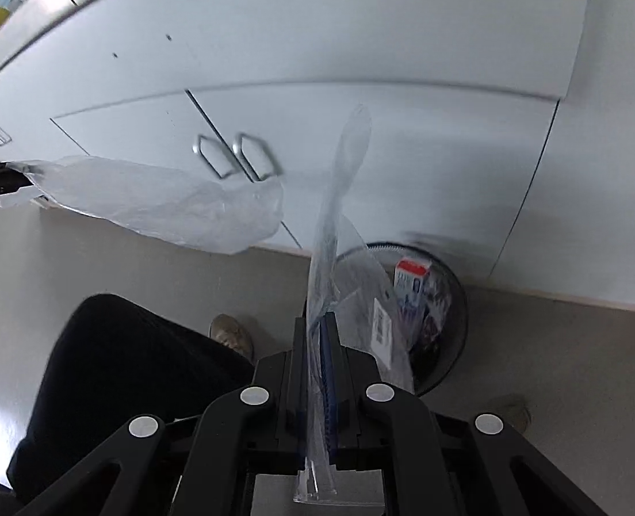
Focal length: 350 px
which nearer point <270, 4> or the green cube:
no green cube in this image
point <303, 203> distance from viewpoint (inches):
22.7
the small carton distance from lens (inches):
21.5
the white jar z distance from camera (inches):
no white jar in view
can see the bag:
true
